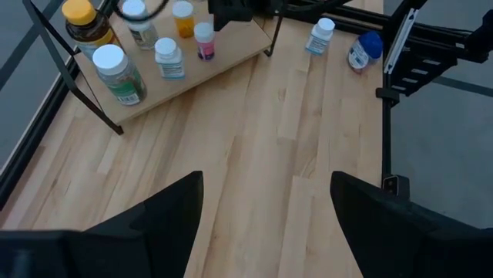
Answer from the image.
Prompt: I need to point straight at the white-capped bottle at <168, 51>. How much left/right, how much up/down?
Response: left: 160 millimetres; up: 55 millimetres

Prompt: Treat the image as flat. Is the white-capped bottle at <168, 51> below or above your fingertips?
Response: above

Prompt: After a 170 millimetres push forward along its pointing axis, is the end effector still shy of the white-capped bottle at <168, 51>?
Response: yep

